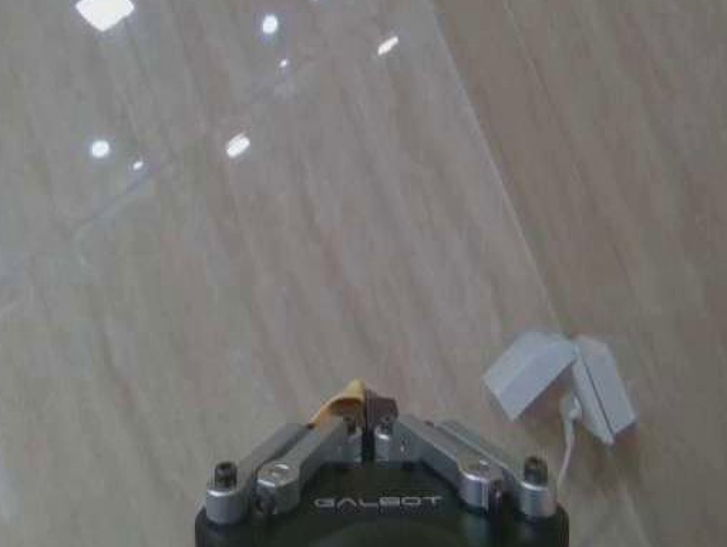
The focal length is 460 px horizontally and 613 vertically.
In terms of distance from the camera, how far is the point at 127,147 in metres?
0.791

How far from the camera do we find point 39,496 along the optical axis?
31.12 inches

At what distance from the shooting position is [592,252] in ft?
1.882

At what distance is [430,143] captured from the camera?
789 mm

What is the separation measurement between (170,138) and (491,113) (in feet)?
1.788

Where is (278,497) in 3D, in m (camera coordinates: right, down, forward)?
(-0.024, 0.047, 0.128)

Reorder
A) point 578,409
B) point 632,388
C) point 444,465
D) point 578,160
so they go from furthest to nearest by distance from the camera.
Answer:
1. point 578,409
2. point 632,388
3. point 578,160
4. point 444,465

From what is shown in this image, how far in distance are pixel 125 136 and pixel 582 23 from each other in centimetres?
72.4

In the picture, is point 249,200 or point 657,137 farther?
point 249,200

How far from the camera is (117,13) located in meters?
0.795

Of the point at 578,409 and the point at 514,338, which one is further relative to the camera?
the point at 514,338

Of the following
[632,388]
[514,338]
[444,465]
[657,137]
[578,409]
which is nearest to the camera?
[444,465]

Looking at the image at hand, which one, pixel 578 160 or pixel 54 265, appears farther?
pixel 54 265

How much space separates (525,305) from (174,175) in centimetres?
63.0

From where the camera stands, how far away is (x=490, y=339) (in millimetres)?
784

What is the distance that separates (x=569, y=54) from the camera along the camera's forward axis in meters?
0.468

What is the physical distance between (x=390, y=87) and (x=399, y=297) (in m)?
0.270

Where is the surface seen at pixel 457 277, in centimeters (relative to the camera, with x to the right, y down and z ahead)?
(15.8, 0.4, 78.8)

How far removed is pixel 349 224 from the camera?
791mm

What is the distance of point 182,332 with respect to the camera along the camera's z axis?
78.9 centimetres

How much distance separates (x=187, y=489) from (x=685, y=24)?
81.9 centimetres

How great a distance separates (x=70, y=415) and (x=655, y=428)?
915 mm

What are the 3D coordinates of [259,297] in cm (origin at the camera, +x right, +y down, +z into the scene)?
(-18.3, 3.0, 79.0)
